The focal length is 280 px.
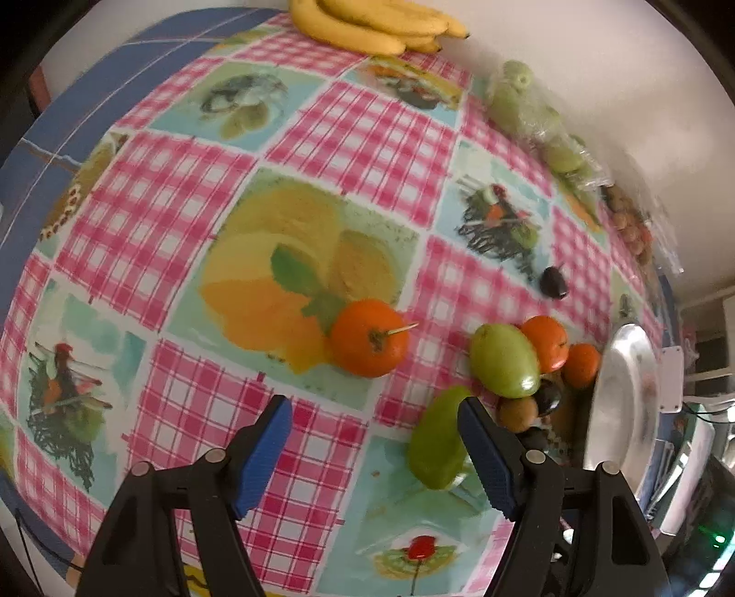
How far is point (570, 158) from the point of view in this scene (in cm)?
22.2

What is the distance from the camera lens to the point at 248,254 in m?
0.144

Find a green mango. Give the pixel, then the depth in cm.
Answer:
(437, 441), 12.9 cm

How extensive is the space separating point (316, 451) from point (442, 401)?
0.232ft

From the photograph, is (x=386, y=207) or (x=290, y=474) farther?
(x=386, y=207)

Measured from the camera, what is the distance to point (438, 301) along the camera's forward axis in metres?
0.173

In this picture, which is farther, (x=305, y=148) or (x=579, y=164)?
(x=579, y=164)

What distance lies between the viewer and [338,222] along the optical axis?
16.3 centimetres

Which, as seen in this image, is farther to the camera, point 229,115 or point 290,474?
point 229,115

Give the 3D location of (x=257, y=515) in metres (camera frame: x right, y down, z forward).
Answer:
(-0.062, 0.104, 0.117)

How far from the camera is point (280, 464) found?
0.128 metres

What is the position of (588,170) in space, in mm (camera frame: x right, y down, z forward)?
(254, -179, 222)

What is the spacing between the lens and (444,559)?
140 mm

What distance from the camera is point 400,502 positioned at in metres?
0.142

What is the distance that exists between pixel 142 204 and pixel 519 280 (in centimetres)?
28.0

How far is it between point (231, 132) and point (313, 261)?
0.125 metres

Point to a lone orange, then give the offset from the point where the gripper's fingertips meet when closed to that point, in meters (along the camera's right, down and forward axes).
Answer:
(368, 337), offset (-0.001, -0.028, -0.007)

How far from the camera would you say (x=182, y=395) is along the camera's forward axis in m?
0.119

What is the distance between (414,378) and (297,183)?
14.0 centimetres
